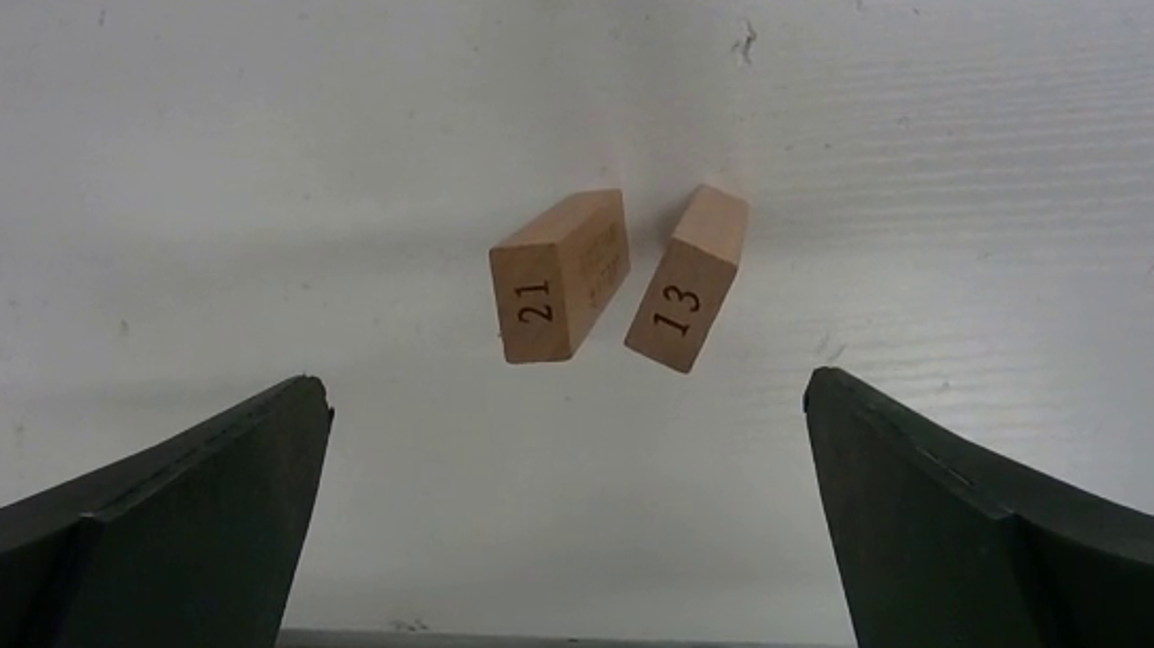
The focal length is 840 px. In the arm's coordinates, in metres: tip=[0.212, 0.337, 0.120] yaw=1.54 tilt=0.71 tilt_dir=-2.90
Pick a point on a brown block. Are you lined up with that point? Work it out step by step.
Brown block: at (560, 267)
Where the gripper would land if it went straight down: (601, 347)
Offset right in the image ≈ -0.006 m
Offset up in the image ≈ 0.019 m
Image right, in the arm's axes = (cos(yaw), sin(yaw)) = (cos(1.54), sin(1.54)) = (0.031, 1.000)
Image up, in the arm's axes = (-sin(yaw), cos(yaw)) = (-1.000, 0.031)
Move = offset right · image right + offset up · image up = -0.006 · (0.031, 1.000) + 0.019 · (-1.000, 0.031) = (-0.019, -0.005) m
Goal = tip + move = (0.212, 0.337) + (-0.019, -0.005) = (0.193, 0.332) m
Length of the move = √((-0.019)² + (-0.005)²) = 0.01965 m
Lined up (within 0.02 m)? 0.01965 < 0.02, so yes
